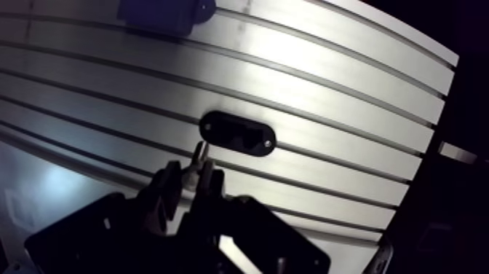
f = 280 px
| required jaw opening for the black oval holder plate at (x=233, y=132) (m) | 0.045 |
| the black oval holder plate at (x=233, y=132) maximum length (m) | 0.105 |
| the black oval holder plate at (x=233, y=132) range from camera (m) | 0.366 |
